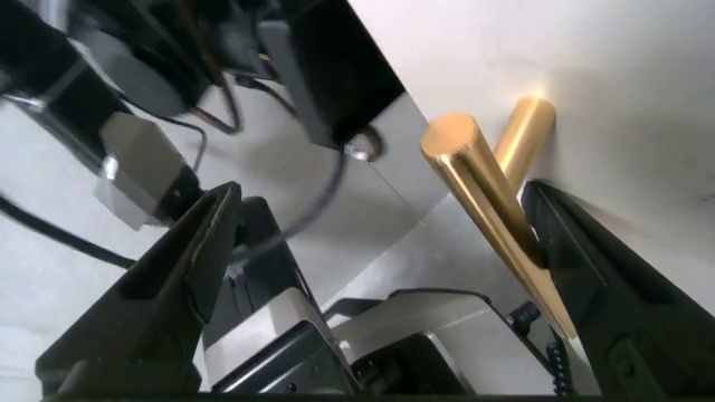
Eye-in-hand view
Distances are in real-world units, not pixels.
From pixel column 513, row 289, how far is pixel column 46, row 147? 32.8 inches.
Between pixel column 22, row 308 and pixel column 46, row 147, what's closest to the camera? Pixel column 46, row 147.
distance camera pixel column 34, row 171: 22.0 inches.
